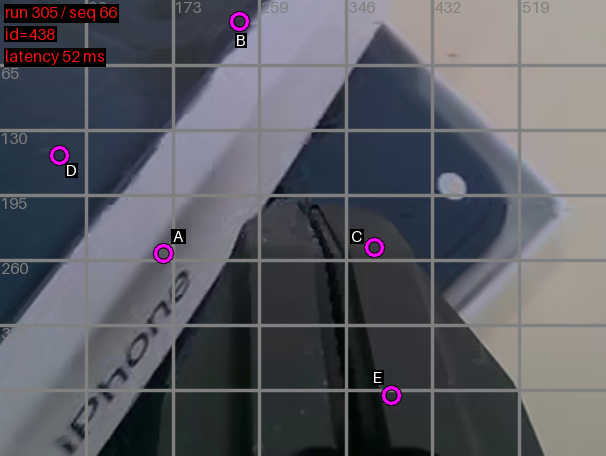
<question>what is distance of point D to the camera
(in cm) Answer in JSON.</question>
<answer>{"result_cm": 10.1}</answer>
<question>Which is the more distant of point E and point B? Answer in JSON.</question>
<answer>{"result": "point B"}</answer>
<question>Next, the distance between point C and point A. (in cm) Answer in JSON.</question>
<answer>{"result_cm": 3.3}</answer>
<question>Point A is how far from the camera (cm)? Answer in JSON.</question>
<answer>{"result_cm": 9.8}</answer>
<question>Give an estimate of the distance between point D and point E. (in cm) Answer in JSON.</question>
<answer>{"result_cm": 6.1}</answer>
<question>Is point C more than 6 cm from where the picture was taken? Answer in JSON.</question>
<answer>{"result": true}</answer>
